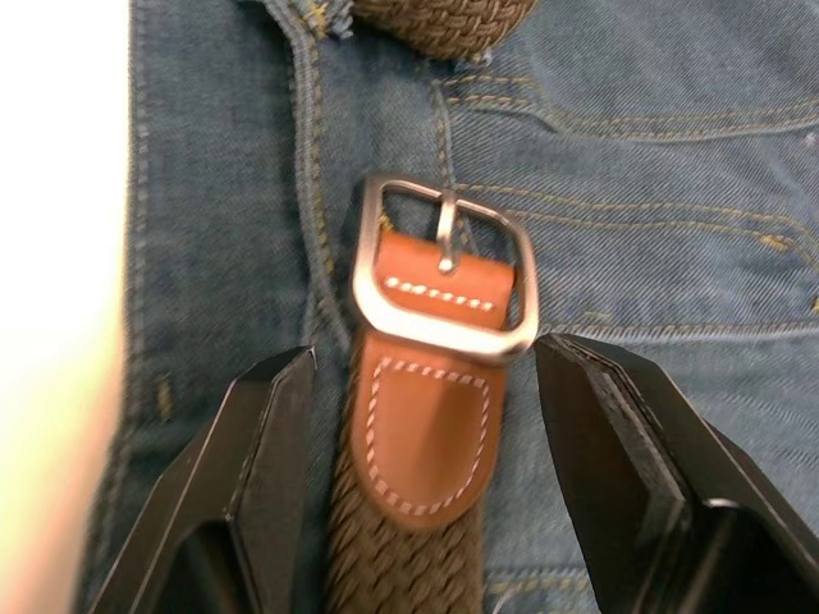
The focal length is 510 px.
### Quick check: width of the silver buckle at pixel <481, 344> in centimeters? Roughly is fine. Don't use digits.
four centimetres

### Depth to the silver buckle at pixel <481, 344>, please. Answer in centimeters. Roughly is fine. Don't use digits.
eleven centimetres

